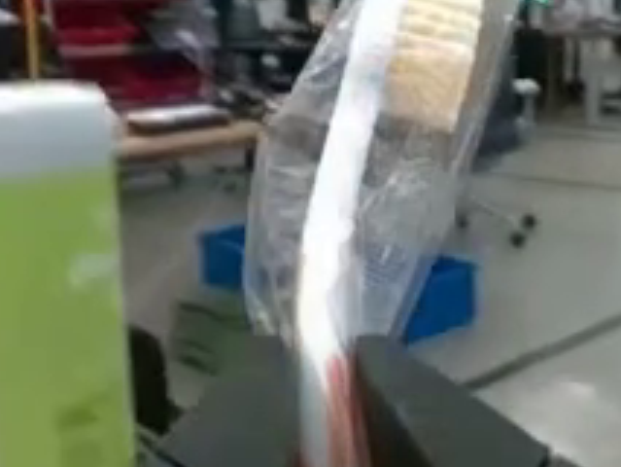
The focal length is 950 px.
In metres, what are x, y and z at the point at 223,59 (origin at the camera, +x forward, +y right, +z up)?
(3.856, -0.367, 0.715)

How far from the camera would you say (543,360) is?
2.89m

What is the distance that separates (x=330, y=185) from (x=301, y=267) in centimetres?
1.1

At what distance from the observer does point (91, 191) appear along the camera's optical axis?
0.40 metres

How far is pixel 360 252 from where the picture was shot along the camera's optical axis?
0.12 m

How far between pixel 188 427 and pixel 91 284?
1.113ft

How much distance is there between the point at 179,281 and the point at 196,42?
1.05 meters

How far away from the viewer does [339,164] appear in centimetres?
11.8

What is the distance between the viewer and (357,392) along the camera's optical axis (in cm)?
9.7

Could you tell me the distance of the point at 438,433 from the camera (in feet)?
0.27

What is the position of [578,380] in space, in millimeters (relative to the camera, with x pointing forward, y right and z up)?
(2746, 747, -413)

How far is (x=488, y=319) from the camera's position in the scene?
3.22m

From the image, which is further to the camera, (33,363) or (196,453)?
(33,363)

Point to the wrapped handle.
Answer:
(313, 383)

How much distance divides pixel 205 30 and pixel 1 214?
365.8cm

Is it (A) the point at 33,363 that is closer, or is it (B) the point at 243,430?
(B) the point at 243,430

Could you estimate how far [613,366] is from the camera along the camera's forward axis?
2.86 metres
